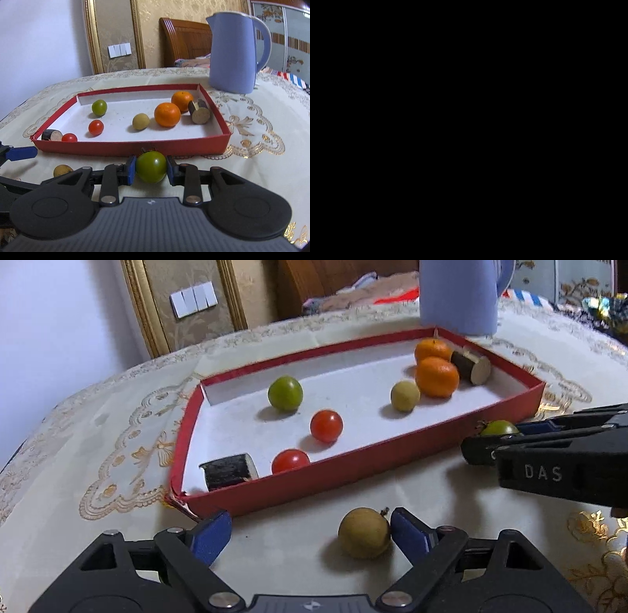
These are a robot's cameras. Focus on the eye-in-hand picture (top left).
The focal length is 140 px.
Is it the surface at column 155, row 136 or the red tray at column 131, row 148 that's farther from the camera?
the surface at column 155, row 136

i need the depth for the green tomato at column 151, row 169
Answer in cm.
12.3 cm

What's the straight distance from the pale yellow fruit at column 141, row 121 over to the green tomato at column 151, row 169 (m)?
0.117 m

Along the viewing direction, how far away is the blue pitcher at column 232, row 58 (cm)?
30.9 cm

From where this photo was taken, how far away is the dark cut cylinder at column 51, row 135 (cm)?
19.7 cm

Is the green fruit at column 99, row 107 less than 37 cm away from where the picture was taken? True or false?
true

